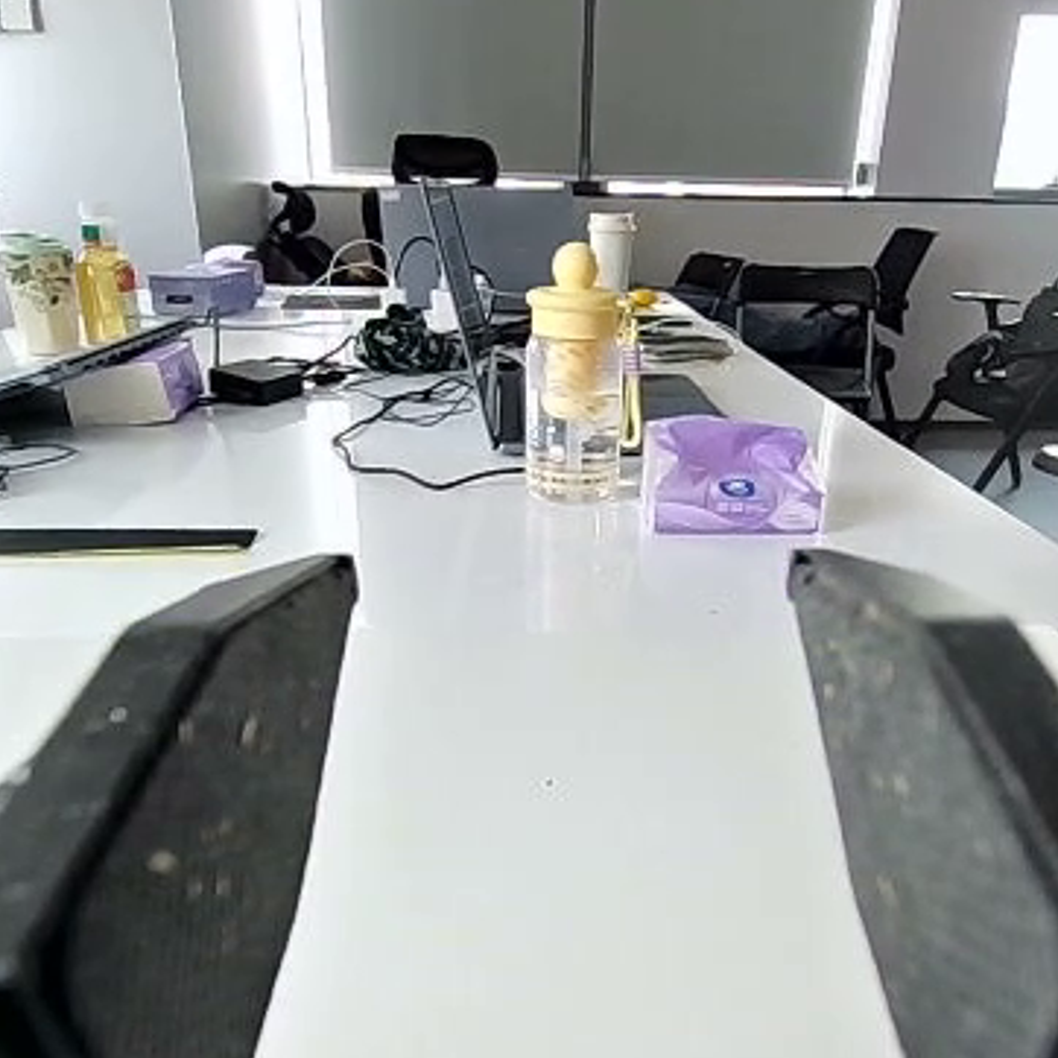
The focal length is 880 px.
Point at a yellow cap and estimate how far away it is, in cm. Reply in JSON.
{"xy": [571, 311], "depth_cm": 62.3}
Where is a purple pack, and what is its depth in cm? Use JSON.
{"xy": [720, 474], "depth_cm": 61.1}
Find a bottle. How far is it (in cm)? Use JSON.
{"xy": [571, 378], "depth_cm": 64.3}
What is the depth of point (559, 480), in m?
0.666
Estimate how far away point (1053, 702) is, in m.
0.064
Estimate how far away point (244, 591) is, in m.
0.083
